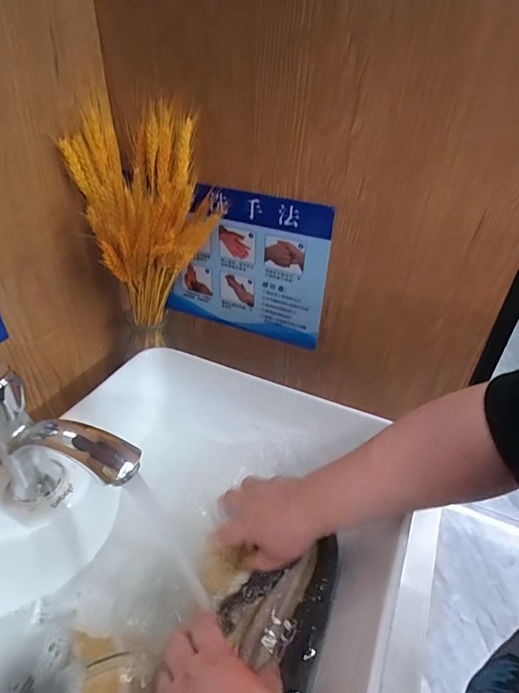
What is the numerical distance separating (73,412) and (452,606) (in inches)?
48.36

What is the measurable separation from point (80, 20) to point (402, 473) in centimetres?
56.2

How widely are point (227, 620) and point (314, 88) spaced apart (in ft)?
1.677

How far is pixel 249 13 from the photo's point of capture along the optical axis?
0.391 metres

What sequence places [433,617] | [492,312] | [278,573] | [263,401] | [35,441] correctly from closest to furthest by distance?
[35,441], [278,573], [492,312], [263,401], [433,617]

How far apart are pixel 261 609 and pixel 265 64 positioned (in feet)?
1.724

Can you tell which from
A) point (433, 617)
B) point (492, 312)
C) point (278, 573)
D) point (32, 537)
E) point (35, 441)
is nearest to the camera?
point (35, 441)

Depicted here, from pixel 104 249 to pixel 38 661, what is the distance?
38.5cm

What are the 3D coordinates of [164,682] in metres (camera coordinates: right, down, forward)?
(-0.073, 0.259, 0.320)

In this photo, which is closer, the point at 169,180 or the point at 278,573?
the point at 278,573

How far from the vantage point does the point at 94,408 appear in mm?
518

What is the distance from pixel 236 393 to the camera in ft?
1.767

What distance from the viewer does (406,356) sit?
518mm

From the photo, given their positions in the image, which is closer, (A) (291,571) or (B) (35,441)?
(B) (35,441)

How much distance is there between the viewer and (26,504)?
0.367 metres

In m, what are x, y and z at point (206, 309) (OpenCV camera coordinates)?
(-0.079, -0.055, 0.614)

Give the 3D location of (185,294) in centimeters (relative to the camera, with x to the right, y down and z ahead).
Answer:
(-10.9, -7.7, 61.6)

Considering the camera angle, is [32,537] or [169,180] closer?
[32,537]

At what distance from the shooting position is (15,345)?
0.486 metres

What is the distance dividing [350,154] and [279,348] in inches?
10.66

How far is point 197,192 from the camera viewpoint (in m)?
0.512

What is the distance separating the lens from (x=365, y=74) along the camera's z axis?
0.370 meters

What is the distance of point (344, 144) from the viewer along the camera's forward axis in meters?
0.417
